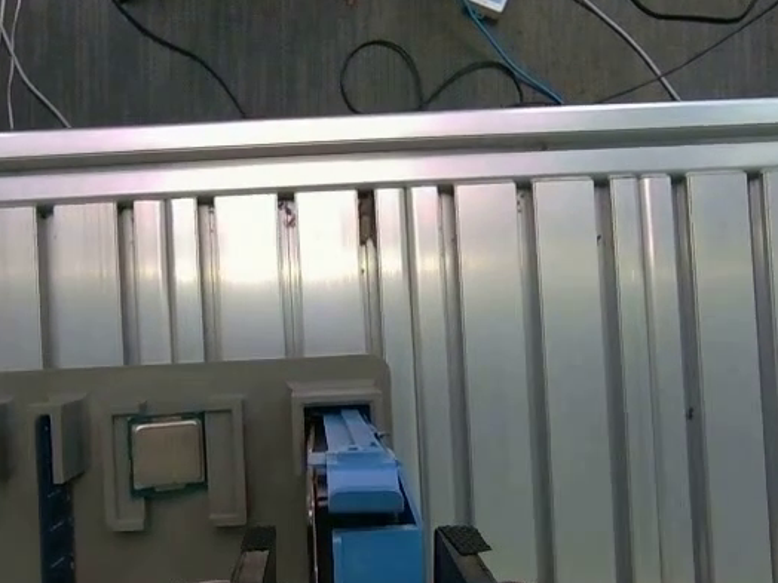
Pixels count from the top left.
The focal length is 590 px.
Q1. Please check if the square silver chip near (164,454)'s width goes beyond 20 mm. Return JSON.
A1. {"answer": true}

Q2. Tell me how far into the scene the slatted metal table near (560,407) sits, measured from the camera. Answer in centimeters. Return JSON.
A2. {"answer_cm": 29.6}

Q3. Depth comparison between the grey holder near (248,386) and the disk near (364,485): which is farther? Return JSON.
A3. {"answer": "grey holder"}

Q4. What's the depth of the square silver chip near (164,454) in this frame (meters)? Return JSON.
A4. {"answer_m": 0.272}

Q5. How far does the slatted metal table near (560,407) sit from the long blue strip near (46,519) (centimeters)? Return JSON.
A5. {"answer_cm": 24.8}

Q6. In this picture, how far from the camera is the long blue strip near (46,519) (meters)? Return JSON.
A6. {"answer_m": 0.257}

